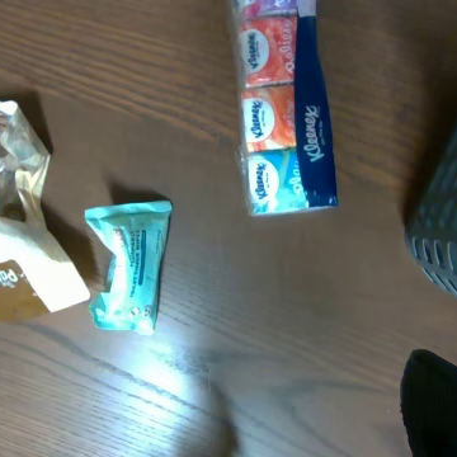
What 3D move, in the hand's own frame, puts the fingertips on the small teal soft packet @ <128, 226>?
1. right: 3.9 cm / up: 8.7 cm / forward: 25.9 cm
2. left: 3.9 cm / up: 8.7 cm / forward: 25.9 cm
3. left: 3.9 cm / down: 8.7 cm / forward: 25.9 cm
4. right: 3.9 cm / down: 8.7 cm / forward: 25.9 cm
3. left: 3.9 cm / down: 8.7 cm / forward: 25.9 cm
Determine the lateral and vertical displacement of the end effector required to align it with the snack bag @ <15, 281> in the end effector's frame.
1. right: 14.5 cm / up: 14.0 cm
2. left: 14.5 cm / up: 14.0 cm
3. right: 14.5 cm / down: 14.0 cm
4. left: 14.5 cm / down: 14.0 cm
4. left: 14.5 cm / down: 14.0 cm
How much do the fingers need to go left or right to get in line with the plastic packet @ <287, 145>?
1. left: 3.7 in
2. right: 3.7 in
2. right: 3.7 in
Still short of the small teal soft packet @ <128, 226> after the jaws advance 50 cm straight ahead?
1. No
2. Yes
1. No
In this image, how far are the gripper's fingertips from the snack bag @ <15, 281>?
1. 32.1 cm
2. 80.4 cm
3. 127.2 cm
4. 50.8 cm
1. 32.1 cm
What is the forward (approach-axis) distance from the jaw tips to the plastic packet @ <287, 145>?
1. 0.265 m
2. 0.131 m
1. 0.265 m
